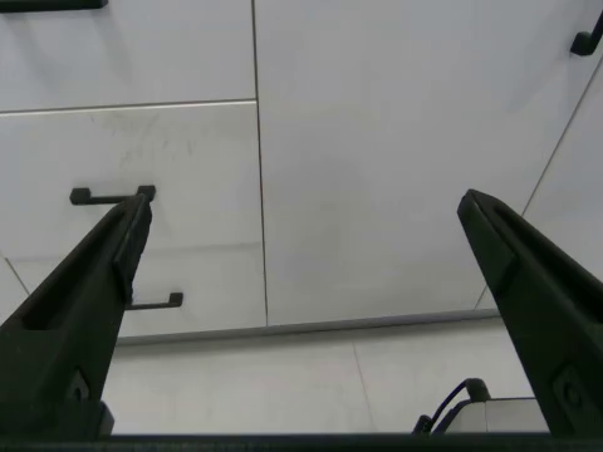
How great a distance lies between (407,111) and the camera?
19.61 inches

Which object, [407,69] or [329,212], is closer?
[407,69]

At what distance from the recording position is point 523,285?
3.99 inches

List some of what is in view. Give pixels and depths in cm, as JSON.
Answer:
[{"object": "white drawers", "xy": [99, 188], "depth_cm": 51.2}]

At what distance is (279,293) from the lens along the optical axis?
68.1cm

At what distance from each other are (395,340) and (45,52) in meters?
0.749

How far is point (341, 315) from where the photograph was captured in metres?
0.738

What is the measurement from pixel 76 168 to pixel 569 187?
671 mm

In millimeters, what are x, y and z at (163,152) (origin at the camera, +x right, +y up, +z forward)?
(-166, 88, 490)

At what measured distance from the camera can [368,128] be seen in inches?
19.90

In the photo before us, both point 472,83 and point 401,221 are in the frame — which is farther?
point 401,221

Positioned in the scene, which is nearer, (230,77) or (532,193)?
(230,77)

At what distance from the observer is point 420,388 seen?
786mm

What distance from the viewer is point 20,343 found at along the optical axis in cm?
7.1

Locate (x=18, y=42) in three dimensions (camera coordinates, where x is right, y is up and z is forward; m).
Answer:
(-0.282, 0.183, 0.397)

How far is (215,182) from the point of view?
52.6cm

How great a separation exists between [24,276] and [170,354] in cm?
30.8

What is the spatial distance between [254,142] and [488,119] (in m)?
0.288
